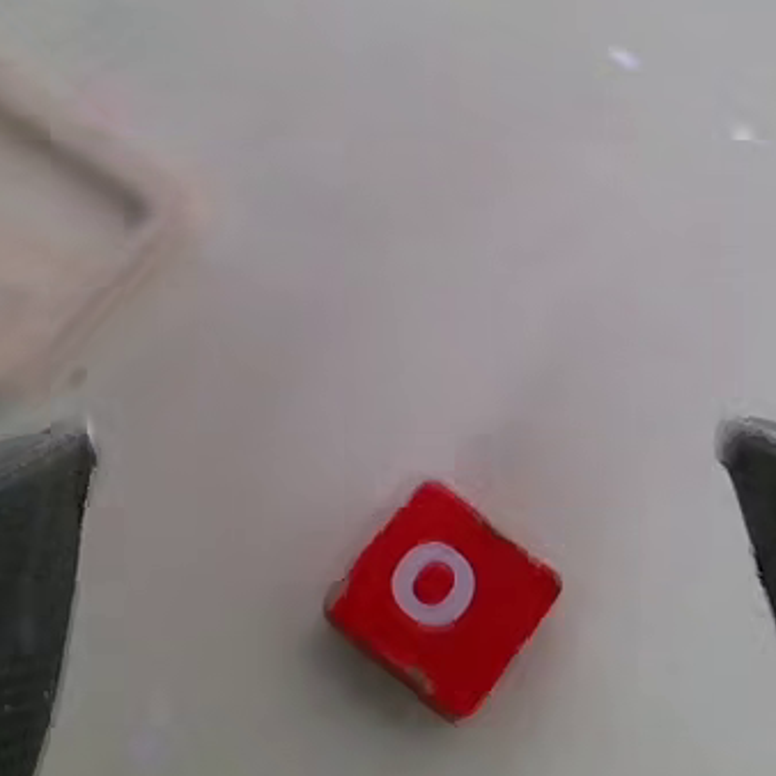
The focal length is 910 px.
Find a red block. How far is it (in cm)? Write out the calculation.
Location: (444, 598)
Endpoints: (370, 543), (513, 655)
Apparent span = √((513 − 370)² + (655 − 543)²) = 182 px
Real span ≈ 3.0 cm
Depth = focal length × real span ÷ apparent span = 910 × 3.0 ÷ 182 = 15.0 cm
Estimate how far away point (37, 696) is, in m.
0.081
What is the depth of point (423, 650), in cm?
15.2
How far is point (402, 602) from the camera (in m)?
0.155
